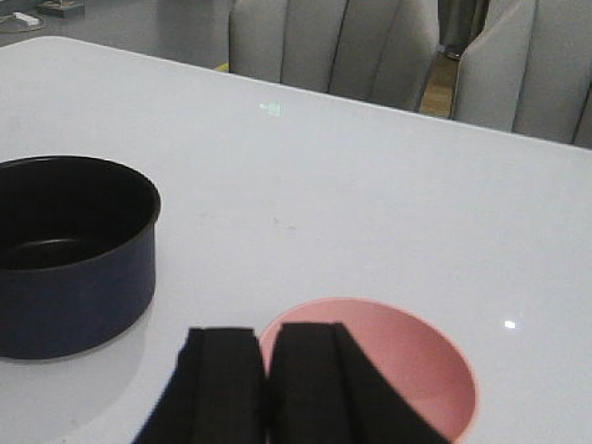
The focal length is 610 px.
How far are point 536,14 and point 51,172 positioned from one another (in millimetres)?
1023

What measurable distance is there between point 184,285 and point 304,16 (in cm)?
103.2

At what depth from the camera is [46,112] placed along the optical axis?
82.0 cm

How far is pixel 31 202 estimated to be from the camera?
0.518 meters

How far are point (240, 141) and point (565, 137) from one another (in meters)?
0.774

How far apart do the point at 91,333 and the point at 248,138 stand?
0.420 metres

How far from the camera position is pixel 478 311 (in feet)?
1.758

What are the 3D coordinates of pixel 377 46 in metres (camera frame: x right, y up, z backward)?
(0.178, 0.386, -1.358)

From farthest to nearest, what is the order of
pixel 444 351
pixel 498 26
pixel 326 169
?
pixel 498 26 → pixel 326 169 → pixel 444 351

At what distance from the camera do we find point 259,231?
0.610 m

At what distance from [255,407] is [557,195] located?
0.713m

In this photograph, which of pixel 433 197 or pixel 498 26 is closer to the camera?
pixel 433 197

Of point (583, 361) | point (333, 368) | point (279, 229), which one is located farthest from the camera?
point (279, 229)

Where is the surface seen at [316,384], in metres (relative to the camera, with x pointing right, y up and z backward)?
(0.003, -0.025, -0.094)

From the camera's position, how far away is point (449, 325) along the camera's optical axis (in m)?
0.518

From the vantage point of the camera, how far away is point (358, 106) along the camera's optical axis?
926 millimetres

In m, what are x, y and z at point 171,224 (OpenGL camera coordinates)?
(-0.125, -0.003, -0.607)

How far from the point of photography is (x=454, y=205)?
2.261 ft

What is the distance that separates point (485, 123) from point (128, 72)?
2.313 ft

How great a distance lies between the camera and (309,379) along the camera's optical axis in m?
0.095

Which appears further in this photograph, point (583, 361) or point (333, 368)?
point (583, 361)

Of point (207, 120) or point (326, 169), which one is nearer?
point (326, 169)

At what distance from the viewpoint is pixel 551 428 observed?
0.436 meters
